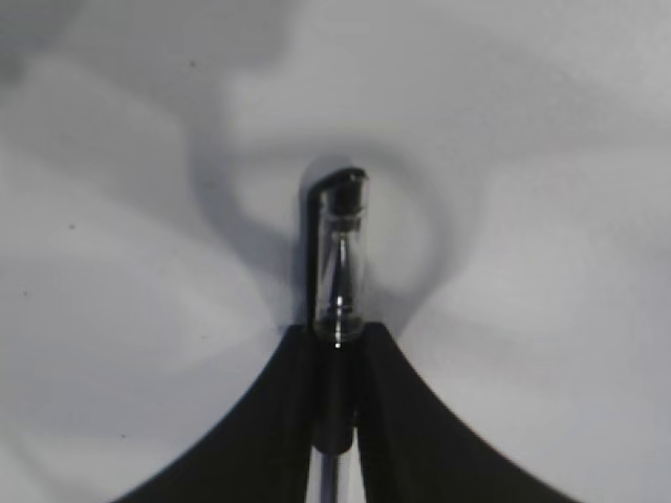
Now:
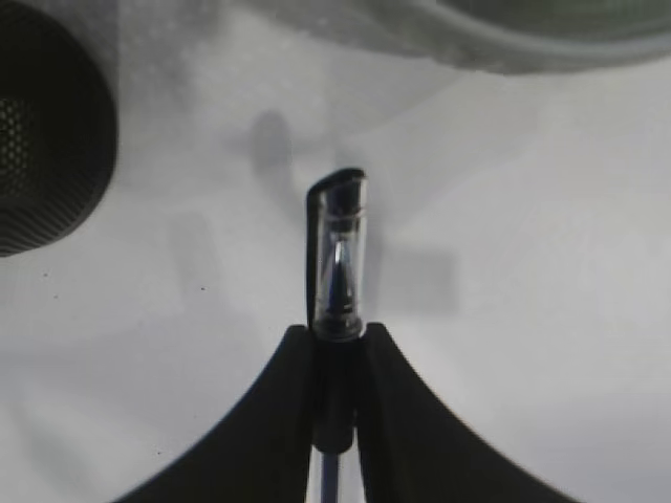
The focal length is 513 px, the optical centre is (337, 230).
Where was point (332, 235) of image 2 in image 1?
moved
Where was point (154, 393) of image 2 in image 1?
[85, 370]
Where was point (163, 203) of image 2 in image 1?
out of view
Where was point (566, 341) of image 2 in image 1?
[594, 106]
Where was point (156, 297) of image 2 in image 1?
[23, 254]
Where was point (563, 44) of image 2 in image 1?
out of view
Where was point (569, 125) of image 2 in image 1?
out of view
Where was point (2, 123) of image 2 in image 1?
out of view
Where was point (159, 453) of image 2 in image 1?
[127, 435]
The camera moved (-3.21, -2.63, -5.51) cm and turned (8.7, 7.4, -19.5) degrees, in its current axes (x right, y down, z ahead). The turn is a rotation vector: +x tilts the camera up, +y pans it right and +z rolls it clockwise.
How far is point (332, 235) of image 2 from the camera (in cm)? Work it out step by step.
Same point in image 1: it moved, so can't triangulate
Depth by eye ≈ 10.4 cm
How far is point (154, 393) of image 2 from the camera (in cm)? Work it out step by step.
Same point in image 1: (85, 370)
Lens distortion: small
Corrected for the turn = (85, 370) rotated by (-8.7, -7.4, 19.5) degrees = (-68, 353)
Shift in x = -68 − 154 = -222 px
Pixels from centre = -68 − 337 = -405 px
Depth = (focal length × move right − pixels from centre × move ahead) ÷ shift = (513 × (-3.21) − (-405) × (-5.51)) ÷ (-222) = (-1646.73 − 2231.55) ÷ (-222) = -3878.28 ÷ (-222) = 17.5 cm
